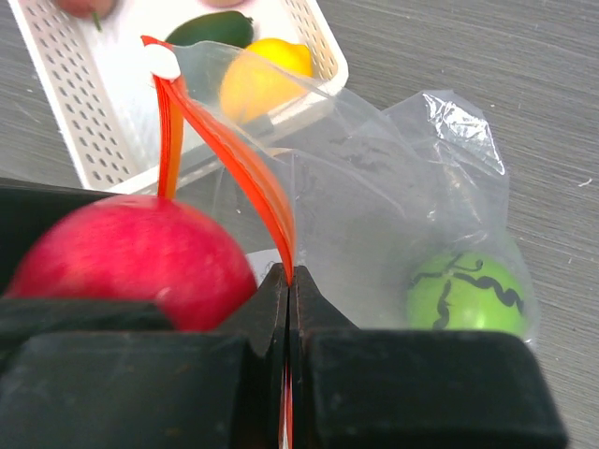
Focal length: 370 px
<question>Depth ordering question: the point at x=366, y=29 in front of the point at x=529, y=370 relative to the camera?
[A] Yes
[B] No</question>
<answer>[B] No</answer>
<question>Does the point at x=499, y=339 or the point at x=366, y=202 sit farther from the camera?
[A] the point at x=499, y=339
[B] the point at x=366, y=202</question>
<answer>[B] the point at x=366, y=202</answer>
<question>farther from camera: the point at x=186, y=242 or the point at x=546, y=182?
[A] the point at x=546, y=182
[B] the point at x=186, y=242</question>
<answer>[A] the point at x=546, y=182</answer>
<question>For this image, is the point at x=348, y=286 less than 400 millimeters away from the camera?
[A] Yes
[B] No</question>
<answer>[A] Yes</answer>
